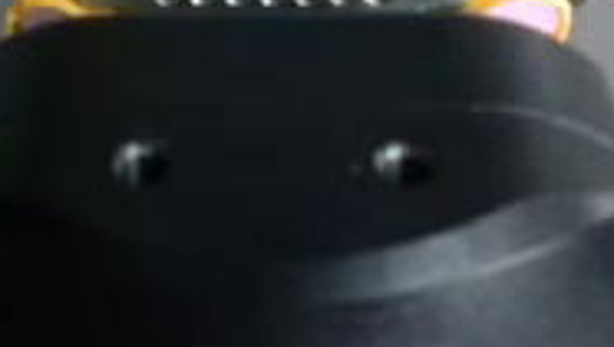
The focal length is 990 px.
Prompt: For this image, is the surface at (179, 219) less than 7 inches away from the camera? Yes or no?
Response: yes

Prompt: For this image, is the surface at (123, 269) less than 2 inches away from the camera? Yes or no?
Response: no

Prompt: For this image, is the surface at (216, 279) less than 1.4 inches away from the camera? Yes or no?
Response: no

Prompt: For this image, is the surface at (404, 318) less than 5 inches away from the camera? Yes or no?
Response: yes

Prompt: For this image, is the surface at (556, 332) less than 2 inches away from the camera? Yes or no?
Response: no

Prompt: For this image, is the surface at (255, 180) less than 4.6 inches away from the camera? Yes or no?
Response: yes

